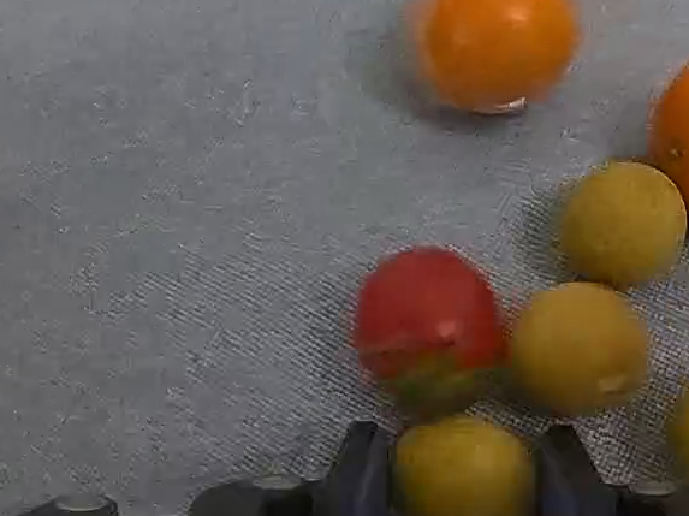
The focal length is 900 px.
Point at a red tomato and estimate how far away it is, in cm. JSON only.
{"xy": [427, 328], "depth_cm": 15.9}
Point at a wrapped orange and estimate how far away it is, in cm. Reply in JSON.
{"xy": [493, 29], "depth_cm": 18.6}
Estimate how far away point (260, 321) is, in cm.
18.1
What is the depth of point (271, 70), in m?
0.21
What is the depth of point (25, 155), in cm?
20.0
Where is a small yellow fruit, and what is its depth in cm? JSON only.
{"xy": [463, 485], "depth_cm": 13.2}
